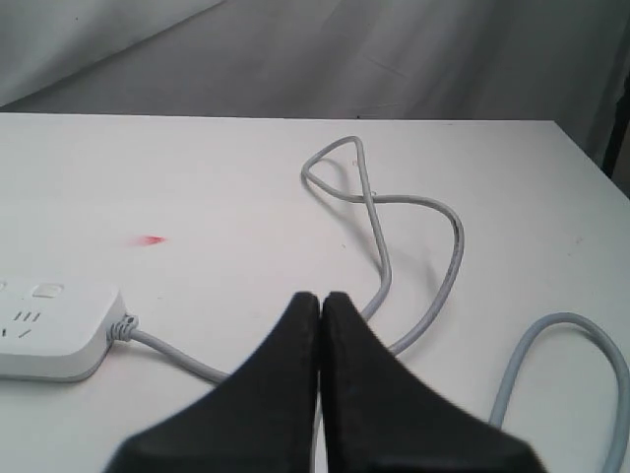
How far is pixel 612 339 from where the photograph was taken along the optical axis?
13.83 inches

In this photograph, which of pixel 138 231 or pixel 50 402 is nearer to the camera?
pixel 50 402

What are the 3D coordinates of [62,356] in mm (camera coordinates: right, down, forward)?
(-154, 86, 300)

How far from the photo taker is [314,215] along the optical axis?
47.6 cm

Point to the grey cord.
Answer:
(379, 227)

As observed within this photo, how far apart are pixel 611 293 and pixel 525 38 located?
634mm

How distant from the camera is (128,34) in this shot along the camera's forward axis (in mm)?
870

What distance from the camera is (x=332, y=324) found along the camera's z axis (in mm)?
97

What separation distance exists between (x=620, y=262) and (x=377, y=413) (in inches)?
17.22

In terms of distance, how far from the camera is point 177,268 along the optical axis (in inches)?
16.15

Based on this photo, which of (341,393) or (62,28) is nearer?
(341,393)

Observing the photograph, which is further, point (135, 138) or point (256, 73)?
point (256, 73)

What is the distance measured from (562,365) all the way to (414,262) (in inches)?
5.26

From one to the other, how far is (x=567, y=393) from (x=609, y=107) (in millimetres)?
793

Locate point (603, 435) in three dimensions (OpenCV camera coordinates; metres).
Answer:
(0.173, 0.131, 0.291)

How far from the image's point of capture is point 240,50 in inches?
35.18

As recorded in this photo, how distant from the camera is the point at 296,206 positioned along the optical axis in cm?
48.9

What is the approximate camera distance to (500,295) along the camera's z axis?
0.39 m
